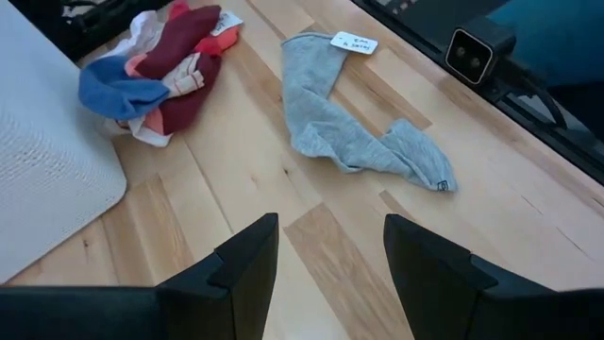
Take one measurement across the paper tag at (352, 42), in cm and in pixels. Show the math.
Actual size ≈ 5.2 cm
Endpoints: (332, 37), (375, 49)
Apparent size = √((375 - 332)² + (49 - 37)²) = 45 px
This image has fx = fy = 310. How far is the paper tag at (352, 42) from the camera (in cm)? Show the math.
Distance from the camera = focal length × actual size / apparent size = 310 × 5.2 / 45 = 35.8 cm
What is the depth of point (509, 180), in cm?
25.9
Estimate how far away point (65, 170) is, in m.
0.28
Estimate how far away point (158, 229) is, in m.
0.32
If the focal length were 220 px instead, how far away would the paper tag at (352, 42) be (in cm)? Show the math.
Distance from the camera = focal length × actual size / apparent size = 220 × 5.2 / 45 = 25.4 cm
